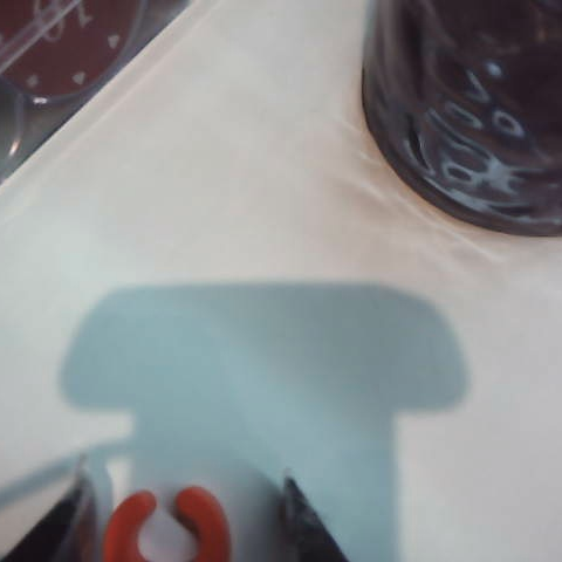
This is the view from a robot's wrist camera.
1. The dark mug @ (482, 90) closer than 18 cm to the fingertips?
yes
